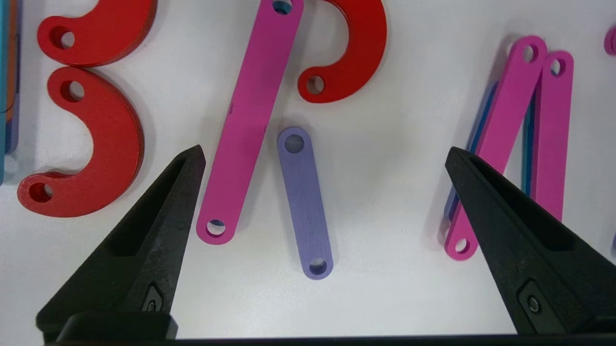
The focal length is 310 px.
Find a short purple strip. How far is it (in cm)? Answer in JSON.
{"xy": [305, 202], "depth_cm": 16.7}
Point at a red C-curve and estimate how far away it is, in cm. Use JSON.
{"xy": [355, 53], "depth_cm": 15.6}
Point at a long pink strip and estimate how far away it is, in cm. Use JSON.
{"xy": [250, 120], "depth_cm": 15.3}
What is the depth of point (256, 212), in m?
0.17
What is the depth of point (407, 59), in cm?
16.8
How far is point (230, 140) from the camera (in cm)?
15.3
